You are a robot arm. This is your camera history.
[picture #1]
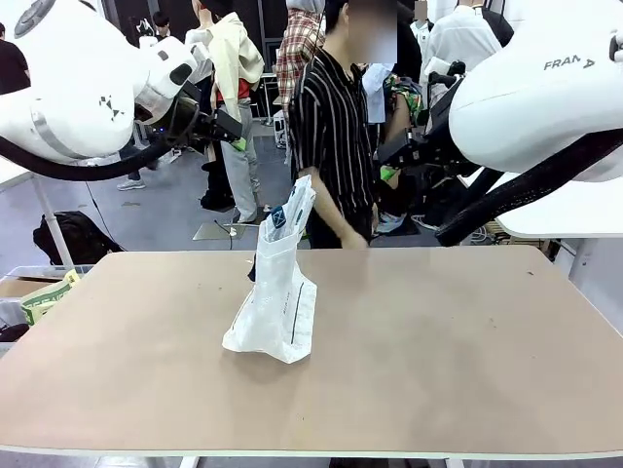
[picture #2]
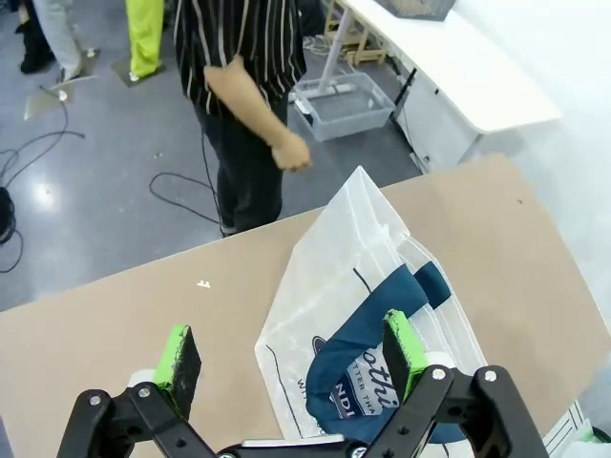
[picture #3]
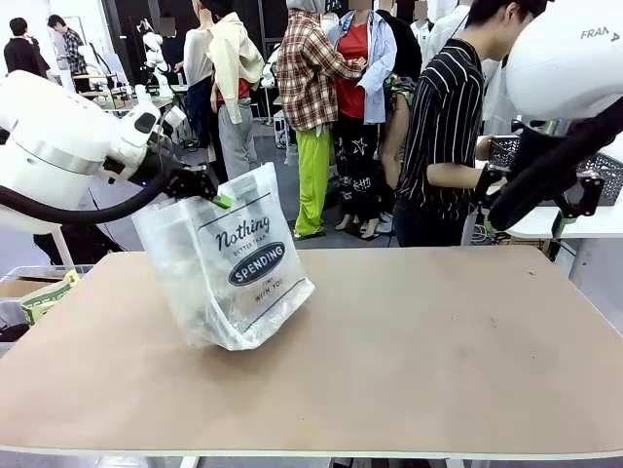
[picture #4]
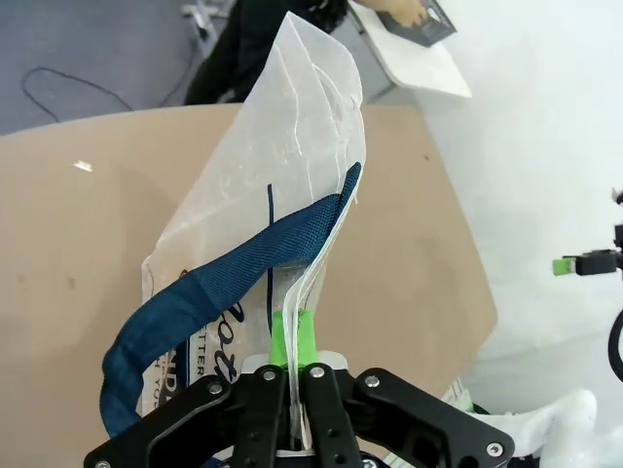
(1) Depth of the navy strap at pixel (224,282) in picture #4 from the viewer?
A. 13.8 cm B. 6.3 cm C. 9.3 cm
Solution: A. 13.8 cm
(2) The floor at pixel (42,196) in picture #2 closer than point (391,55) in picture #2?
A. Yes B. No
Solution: A. Yes
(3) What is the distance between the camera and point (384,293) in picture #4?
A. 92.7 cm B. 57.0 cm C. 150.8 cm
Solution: B. 57.0 cm
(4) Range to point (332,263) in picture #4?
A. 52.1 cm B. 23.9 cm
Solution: A. 52.1 cm
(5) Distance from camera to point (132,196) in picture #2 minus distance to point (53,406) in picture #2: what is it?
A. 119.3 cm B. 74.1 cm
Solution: A. 119.3 cm
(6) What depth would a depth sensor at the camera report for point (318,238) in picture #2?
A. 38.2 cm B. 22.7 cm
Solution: A. 38.2 cm
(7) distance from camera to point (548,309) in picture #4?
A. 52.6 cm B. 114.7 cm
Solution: B. 114.7 cm
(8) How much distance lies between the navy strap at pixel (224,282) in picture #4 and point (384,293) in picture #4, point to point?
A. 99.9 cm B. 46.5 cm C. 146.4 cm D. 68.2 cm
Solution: B. 46.5 cm
